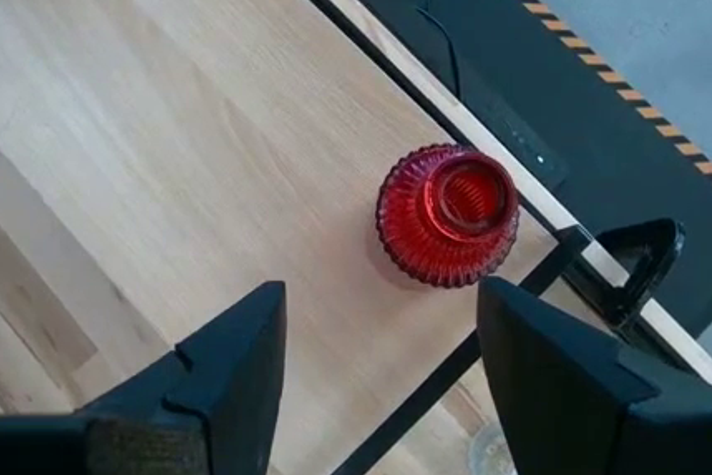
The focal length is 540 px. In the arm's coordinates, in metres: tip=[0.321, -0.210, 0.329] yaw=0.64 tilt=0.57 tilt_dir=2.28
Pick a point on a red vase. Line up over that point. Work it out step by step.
Red vase: pixel (448, 216)
Where the gripper would land: (367, 316)
Offset right in the picture ≈ 0.026 m
Offset up in the picture ≈ 0.032 m
Picture right, in the arm's axes = (cos(yaw), sin(yaw)) = (cos(0.64), sin(0.64)) = (0.802, 0.597)
Picture up, in the arm's axes = (-sin(yaw), cos(yaw)) = (-0.597, 0.802)
Move = offset right × picture right + offset up × picture up = 0.026 × (0.802, 0.597) + 0.032 × (-0.597, 0.802) = (0.002, 0.041) m
Target = tip + move = (0.321, -0.210) + (0.002, 0.041) = (0.323, -0.169) m
Distance to move = √(0.002² + 0.041²) = 0.041 m
Lined up before the move (within 0.02 m)? 0.041 ≥ 0.02, so no
